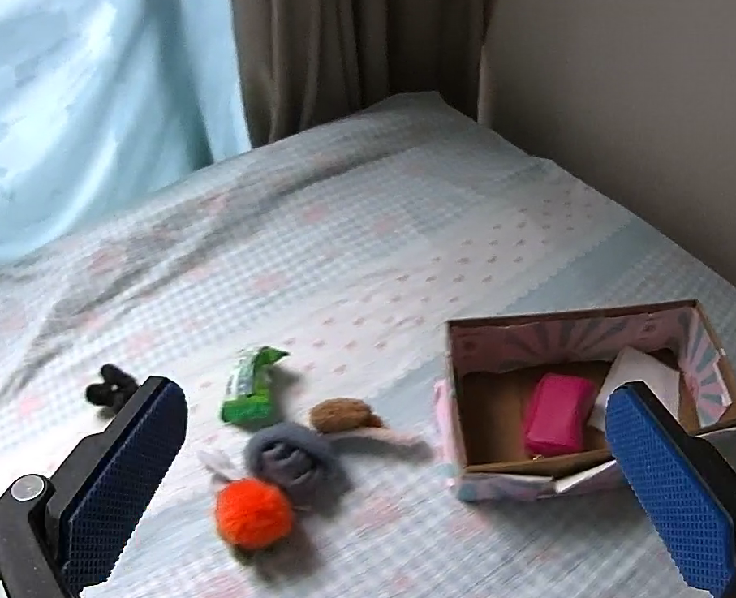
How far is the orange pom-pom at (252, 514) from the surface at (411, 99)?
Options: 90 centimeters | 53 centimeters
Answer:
90 centimeters
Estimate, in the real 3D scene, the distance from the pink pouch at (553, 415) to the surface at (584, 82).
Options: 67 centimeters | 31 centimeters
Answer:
67 centimeters
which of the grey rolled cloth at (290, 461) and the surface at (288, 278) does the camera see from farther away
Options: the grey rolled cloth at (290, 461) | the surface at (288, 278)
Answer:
the surface at (288, 278)
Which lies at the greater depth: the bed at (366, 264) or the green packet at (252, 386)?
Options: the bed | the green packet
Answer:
the bed
